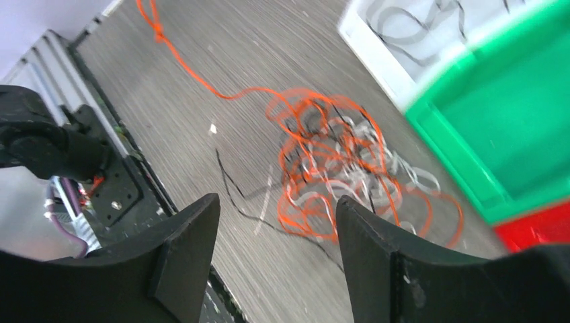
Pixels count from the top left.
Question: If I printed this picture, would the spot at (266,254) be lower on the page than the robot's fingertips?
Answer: Yes.

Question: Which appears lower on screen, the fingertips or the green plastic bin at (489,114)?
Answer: The fingertips are lower in the picture.

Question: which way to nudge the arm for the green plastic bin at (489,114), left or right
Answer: Right, as far as I can tell.

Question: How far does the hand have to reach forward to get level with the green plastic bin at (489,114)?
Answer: About 13.1 cm.

